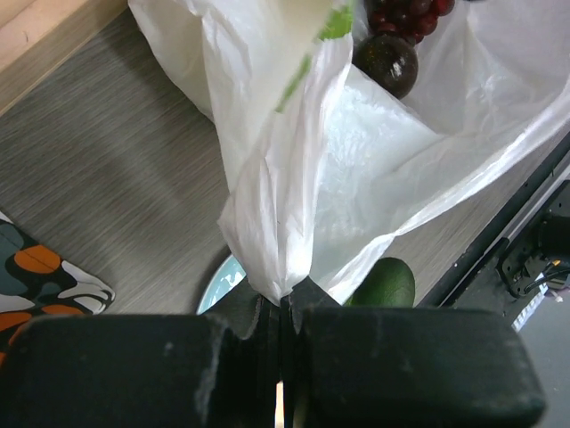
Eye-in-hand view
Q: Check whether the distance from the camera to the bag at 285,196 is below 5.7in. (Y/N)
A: Y
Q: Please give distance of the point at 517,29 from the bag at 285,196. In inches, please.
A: 12.2in
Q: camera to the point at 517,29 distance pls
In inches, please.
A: 11.6in
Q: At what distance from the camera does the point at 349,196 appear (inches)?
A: 9.7in
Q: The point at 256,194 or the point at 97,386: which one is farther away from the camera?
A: The point at 256,194
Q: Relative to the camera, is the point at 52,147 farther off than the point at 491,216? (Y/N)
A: N
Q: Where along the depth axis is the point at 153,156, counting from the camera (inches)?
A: 11.2in
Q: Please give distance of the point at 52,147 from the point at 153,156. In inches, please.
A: 2.8in
